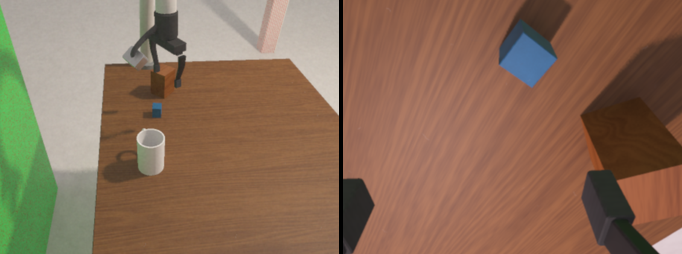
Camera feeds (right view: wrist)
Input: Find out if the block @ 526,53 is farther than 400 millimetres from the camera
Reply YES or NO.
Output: NO
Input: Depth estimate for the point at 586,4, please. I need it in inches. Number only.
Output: 8.3
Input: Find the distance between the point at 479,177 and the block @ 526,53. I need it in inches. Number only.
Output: 7.0
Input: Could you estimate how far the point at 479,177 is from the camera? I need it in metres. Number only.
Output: 0.318
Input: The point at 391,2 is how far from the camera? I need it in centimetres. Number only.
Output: 20.3
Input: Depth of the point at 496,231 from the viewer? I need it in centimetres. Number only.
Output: 38.6
